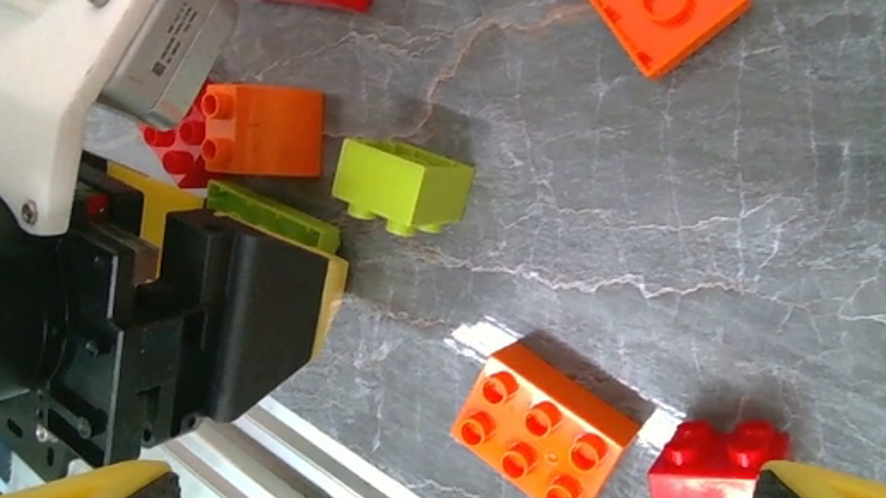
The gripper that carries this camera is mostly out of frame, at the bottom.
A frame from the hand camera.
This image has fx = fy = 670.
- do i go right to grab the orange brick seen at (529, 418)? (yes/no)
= yes
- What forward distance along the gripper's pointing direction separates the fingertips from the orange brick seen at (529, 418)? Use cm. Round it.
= 9
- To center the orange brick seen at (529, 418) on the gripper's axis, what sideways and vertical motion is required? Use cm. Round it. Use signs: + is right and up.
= [2, -6]
